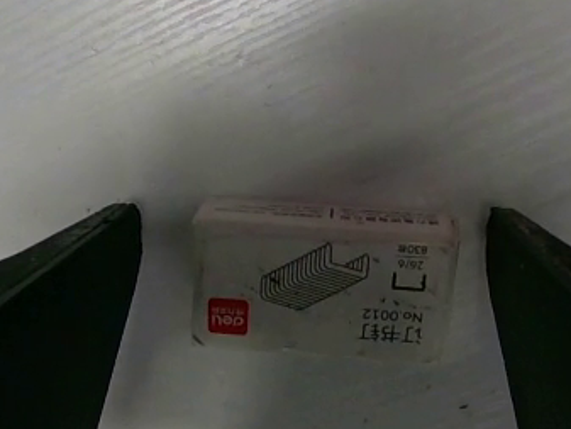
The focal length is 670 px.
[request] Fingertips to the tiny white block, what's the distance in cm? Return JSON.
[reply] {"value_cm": 1.6}
